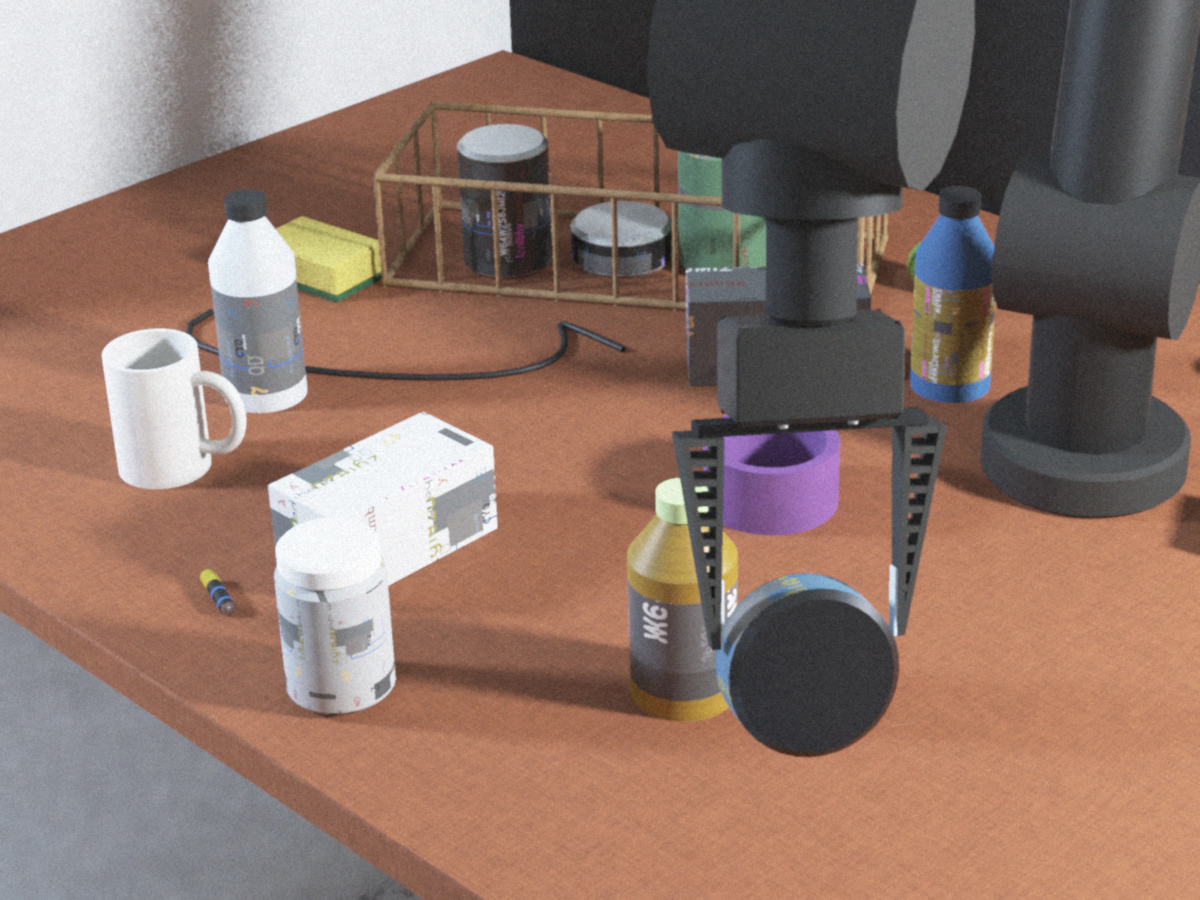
Measured from the camera, the closer of the sponge at [331, 259] and the spot at [57, 591] is the spot at [57, 591].
Judging by eye, the bottle at [953, 303] is 5.6 ft from the camera.
The camera is separated from the spot at [55, 862] by 7.8 ft.
The actual distance between the sponge at [331, 259] and the bottle at [953, 303] is close to 1.7 ft.
In camera coordinates, the can at [634, 239] has a depth of 6.4 ft.
The photo places the spot at [803, 502] at a depth of 5.2 ft.
The spot at [339, 798] and the spot at [255, 244] differ in depth, and the closer of them is the spot at [339, 798].
